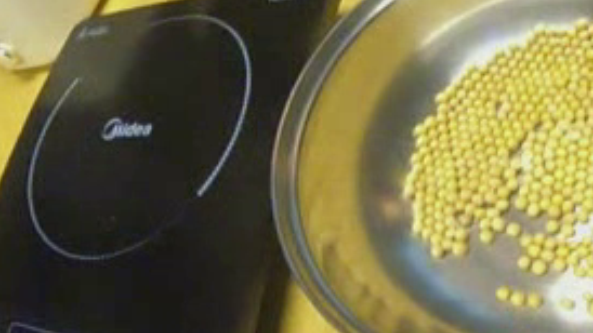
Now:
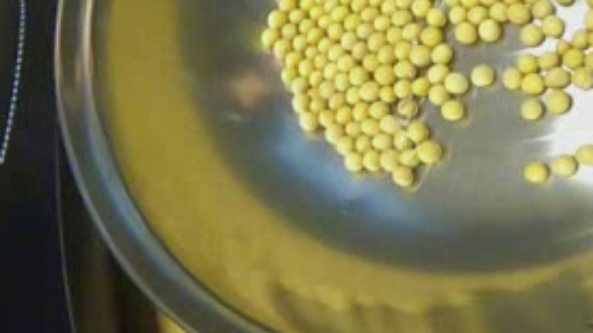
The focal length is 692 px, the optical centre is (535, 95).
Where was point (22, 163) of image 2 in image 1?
[207, 202]
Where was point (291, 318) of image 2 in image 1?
out of view
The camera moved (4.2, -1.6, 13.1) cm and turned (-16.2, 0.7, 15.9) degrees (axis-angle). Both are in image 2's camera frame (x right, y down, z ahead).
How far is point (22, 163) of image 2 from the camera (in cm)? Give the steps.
Same point in image 1: (207, 202)
Lens distortion: too large to triangulate
Depth by eye ≈ 22.1 cm
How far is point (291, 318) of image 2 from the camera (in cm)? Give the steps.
Same point in image 1: out of view, so can't triangulate
Depth by eye ≈ 15.2 cm
